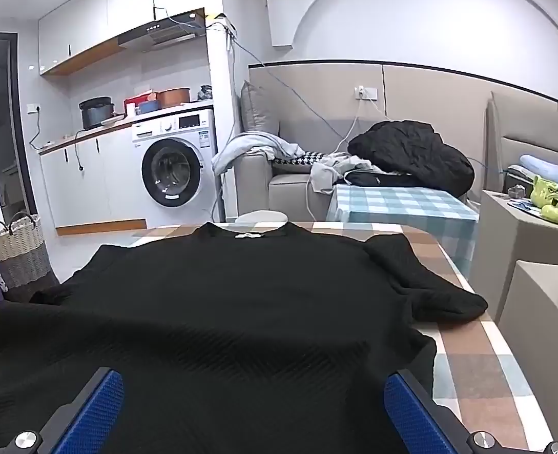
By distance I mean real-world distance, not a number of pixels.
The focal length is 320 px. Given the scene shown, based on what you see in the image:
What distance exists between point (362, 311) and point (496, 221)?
0.788m

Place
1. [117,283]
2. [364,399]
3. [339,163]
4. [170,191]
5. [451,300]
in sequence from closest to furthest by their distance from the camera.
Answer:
[364,399] < [451,300] < [117,283] < [339,163] < [170,191]

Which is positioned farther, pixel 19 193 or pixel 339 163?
pixel 19 193

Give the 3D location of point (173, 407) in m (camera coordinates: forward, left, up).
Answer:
(0.235, 0.094, -0.159)

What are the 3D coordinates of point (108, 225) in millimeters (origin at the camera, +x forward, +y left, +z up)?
(2748, 1649, 70)

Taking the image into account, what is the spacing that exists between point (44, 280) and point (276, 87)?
96.65 inches

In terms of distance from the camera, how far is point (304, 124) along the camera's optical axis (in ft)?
9.175

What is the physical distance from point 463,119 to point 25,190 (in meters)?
4.748

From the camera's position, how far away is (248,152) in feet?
6.495

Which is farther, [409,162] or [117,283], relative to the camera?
[409,162]

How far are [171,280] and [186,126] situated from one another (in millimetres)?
2030

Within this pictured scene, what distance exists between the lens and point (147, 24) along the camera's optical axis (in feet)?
7.505

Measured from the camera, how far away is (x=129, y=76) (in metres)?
2.919

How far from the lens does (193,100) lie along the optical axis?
94.10 inches

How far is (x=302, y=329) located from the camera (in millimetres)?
337

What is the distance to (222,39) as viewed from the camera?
201.5cm

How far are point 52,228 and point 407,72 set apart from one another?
13.446ft

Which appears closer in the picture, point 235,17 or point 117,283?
point 117,283

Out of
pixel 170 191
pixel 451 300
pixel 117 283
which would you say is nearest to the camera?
pixel 451 300

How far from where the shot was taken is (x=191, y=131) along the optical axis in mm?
2235

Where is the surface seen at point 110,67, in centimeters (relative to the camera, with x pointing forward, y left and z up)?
(289.4, 183.0, 192.5)

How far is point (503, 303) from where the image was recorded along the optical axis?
2.362ft

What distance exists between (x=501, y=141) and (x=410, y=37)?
141.7 centimetres
